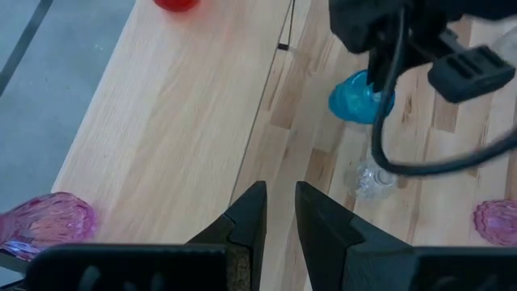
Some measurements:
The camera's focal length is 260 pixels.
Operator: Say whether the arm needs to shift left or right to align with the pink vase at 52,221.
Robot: That's left.
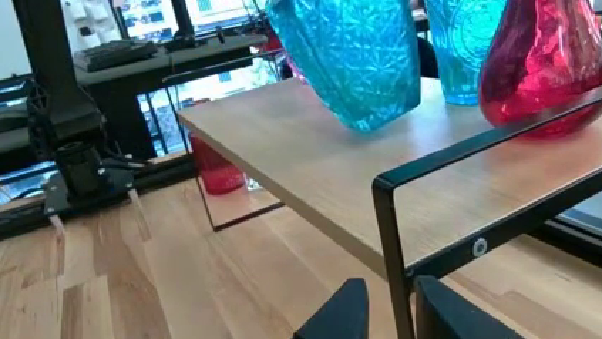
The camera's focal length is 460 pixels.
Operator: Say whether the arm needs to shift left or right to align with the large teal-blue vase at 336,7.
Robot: That's left.
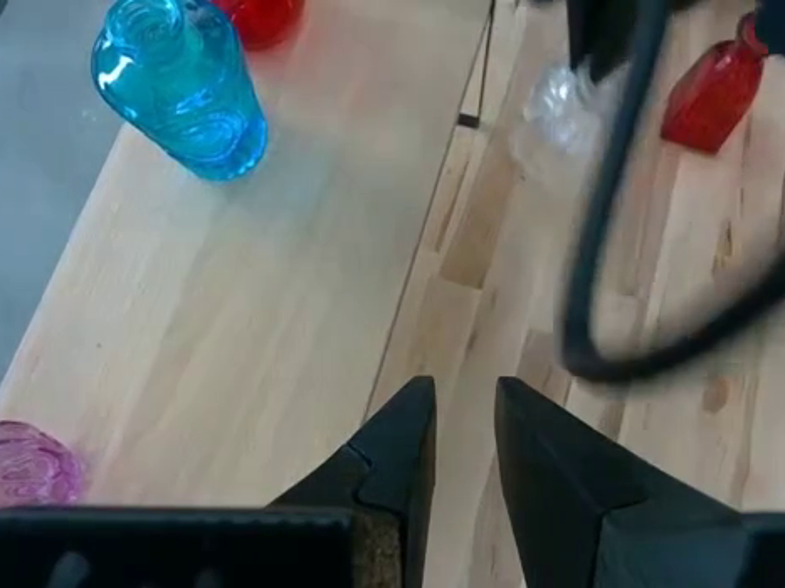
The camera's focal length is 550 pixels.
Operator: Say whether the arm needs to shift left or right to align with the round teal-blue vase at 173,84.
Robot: That's left.
